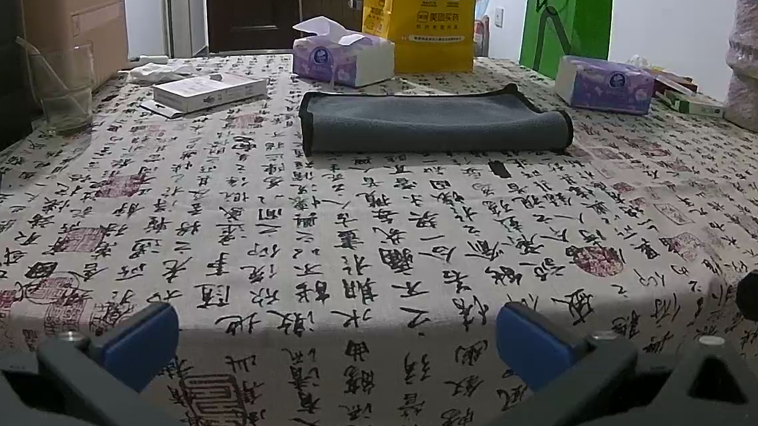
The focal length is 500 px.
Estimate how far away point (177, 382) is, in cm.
27.0
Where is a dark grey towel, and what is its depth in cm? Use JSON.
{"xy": [435, 129], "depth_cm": 49.3}
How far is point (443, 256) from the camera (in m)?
0.33
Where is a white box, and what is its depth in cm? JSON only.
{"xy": [208, 89], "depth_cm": 63.9}
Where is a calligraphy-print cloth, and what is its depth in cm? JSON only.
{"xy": [341, 233], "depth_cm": 35.9}
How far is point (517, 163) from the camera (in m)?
0.48
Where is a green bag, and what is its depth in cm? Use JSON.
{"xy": [568, 6], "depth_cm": 78.2}
